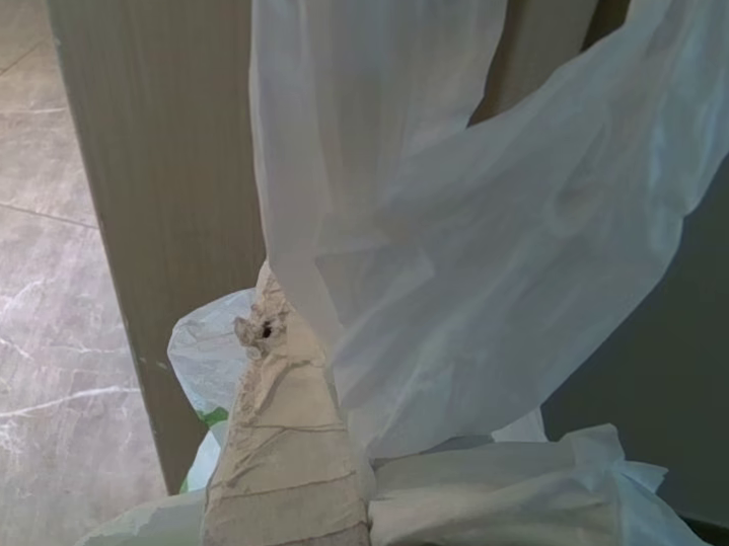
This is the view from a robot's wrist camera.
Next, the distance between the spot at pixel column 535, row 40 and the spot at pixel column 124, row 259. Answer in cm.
27.7 centimetres
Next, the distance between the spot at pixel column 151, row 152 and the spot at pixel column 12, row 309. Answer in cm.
74.0 centimetres
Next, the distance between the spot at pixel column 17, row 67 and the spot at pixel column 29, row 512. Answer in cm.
113.6 centimetres
